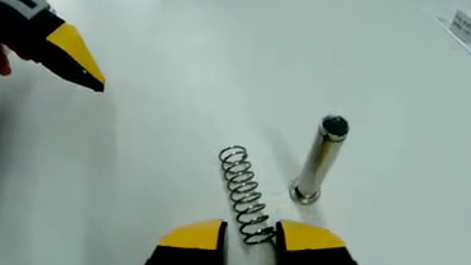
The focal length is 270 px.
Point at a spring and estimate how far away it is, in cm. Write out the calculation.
Pixel: (243, 185)
Endpoints: (229, 201), (260, 191)
Size in pixels = √((260 - 229)² + (201 - 191)²) = 33 px
Physical size ≈ 1.7 cm
Depth = focal length · physical size / size in pixels = 270 · 1.7 / 33 = 13.9 cm
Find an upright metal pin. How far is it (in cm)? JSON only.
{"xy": [316, 158], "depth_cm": 10.7}
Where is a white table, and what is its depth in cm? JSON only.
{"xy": [158, 73], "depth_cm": 20.2}
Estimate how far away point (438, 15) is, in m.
0.336
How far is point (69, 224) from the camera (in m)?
0.110
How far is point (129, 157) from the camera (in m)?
0.147
